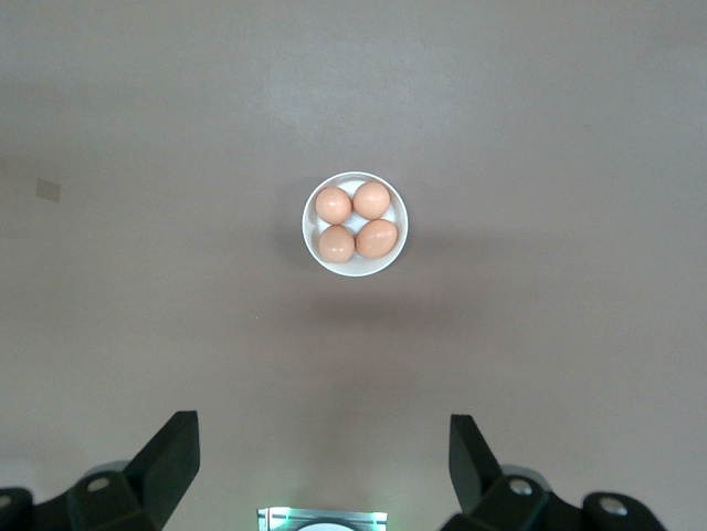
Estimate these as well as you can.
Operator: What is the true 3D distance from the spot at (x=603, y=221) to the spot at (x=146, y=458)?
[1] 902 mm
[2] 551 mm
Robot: 2
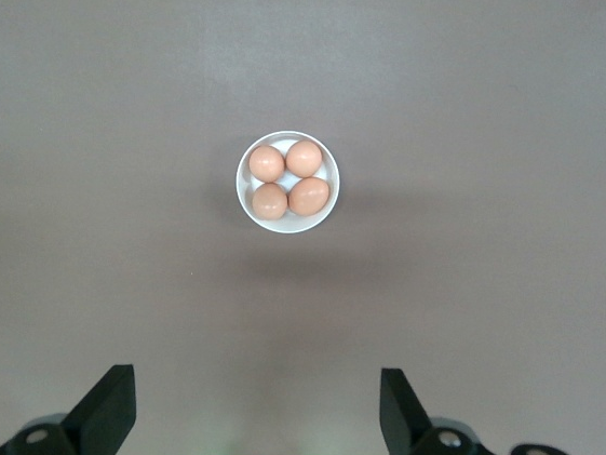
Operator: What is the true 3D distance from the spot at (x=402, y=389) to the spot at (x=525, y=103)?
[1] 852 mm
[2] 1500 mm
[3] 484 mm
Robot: 3
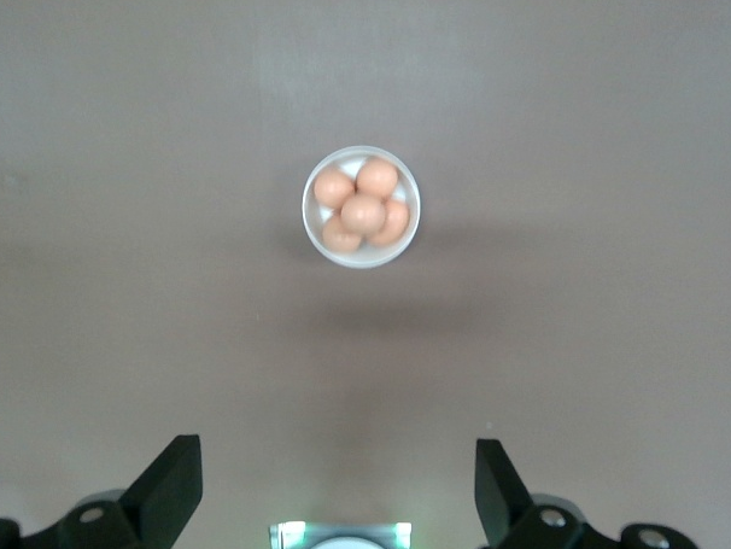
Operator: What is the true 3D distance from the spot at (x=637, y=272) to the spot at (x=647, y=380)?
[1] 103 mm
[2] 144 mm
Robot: 2
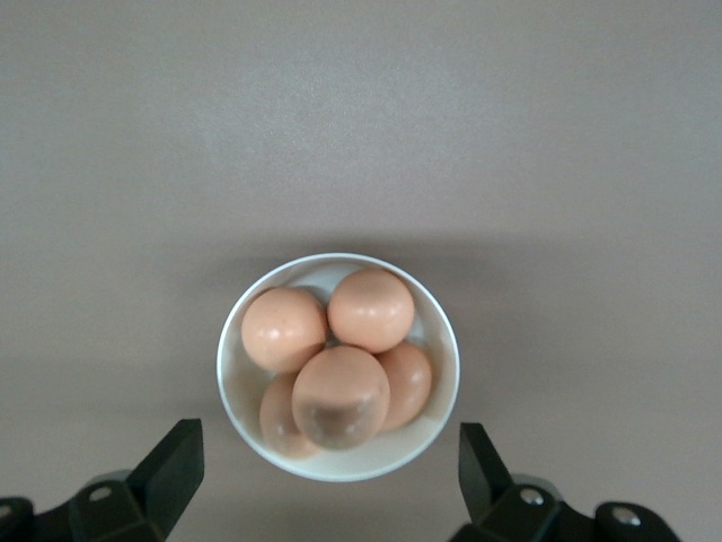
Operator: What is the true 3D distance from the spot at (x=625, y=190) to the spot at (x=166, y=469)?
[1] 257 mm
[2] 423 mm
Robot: 1
